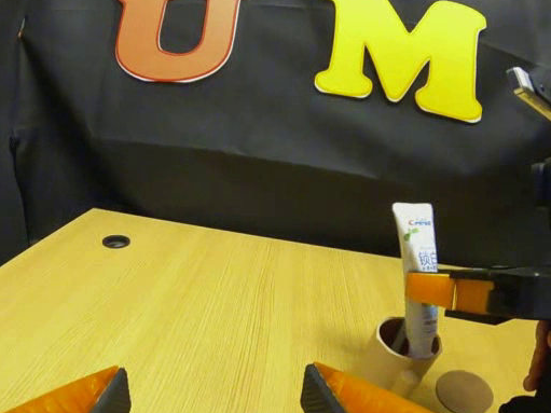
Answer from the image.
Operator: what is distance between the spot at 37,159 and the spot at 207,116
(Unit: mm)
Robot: 368 mm.
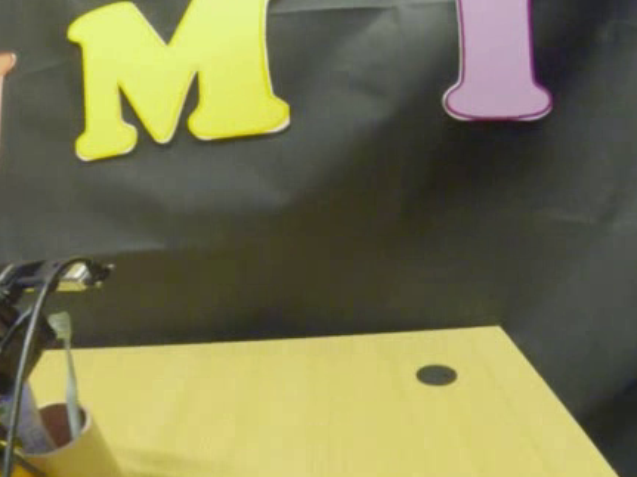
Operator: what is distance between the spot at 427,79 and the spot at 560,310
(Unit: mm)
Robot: 437 mm.
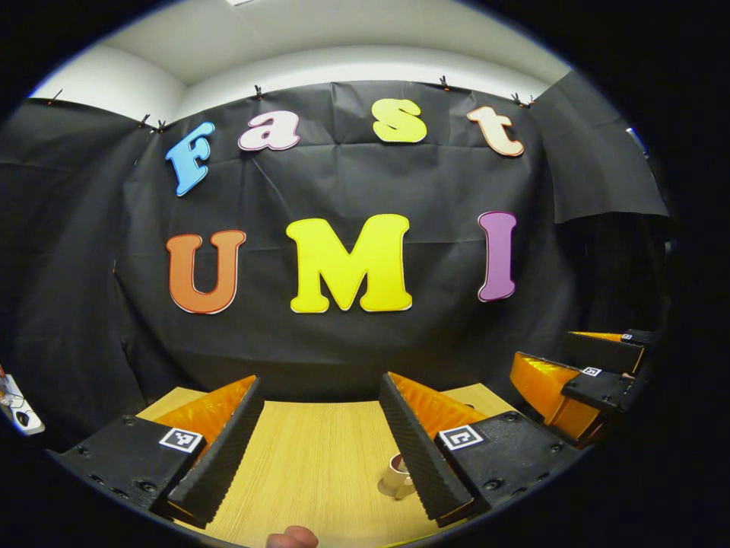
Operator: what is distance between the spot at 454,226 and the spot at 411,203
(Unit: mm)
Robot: 102 mm.
